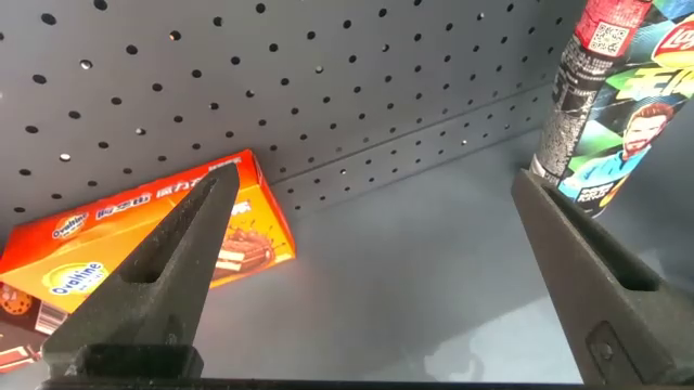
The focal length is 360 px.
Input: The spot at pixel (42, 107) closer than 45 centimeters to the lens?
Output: Yes
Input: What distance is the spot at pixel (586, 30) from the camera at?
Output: 19.4 centimeters
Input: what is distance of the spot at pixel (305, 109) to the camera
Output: 25.3 centimeters
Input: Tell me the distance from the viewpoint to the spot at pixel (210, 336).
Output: 27.3 centimeters
